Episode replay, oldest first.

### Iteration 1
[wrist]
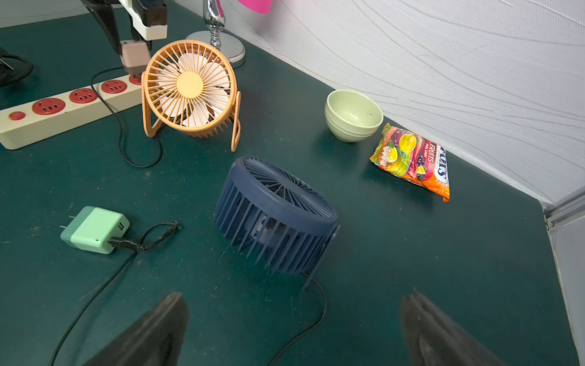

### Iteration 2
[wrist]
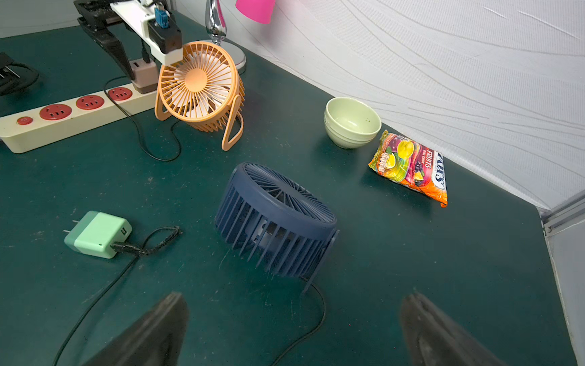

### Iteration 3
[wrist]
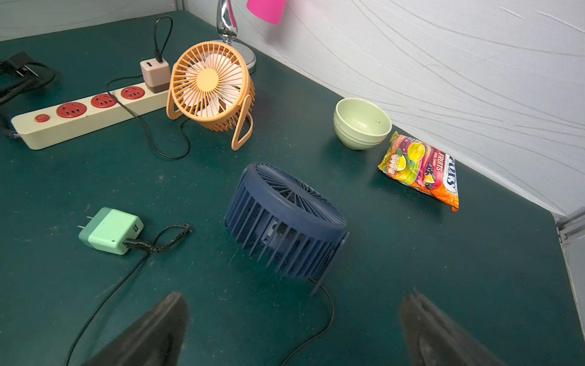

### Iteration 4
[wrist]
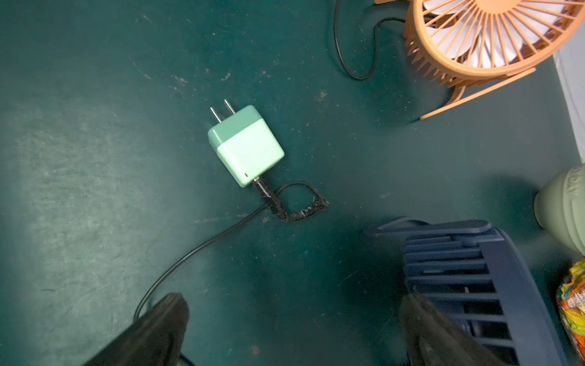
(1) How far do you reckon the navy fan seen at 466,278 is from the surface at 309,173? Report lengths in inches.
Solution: About 5.3 in.
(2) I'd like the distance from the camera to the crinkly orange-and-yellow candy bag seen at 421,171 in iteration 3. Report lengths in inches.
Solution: 16.9 in, roughly.
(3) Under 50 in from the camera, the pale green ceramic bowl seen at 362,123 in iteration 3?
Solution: yes
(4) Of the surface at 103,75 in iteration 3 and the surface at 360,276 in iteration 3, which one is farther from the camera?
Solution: It's the surface at 103,75 in iteration 3.
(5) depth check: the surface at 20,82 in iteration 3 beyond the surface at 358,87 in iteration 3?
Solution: no
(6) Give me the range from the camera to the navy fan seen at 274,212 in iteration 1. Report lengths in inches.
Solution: 8.1 in or so.
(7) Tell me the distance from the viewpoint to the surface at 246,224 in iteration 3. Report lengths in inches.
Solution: It's 9.0 in away.
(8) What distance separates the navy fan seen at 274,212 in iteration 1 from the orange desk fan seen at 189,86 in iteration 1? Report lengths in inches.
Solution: roughly 10.3 in
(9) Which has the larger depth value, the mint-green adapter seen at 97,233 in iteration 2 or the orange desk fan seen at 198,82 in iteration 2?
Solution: The orange desk fan is farther.
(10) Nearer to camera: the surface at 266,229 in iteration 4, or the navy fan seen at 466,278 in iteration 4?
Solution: The navy fan seen at 466,278 in iteration 4 is the nearer one.
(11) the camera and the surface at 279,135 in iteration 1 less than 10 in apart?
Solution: no
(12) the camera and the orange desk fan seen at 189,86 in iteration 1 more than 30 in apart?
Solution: no
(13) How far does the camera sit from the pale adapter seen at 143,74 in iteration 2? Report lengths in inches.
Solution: It's roughly 15.3 in from the lens.
